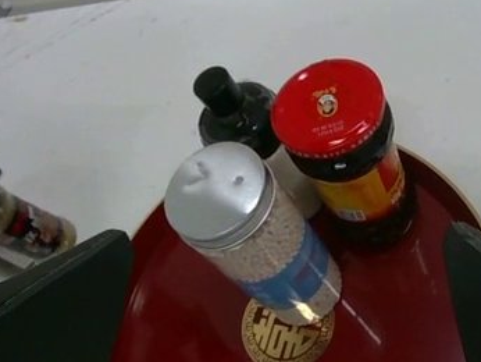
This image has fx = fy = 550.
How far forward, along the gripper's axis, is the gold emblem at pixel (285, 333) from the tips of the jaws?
The gold emblem at pixel (285, 333) is 7.8 centimeters ahead.
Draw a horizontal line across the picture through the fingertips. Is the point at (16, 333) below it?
Yes.
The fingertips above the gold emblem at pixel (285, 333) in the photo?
Yes.
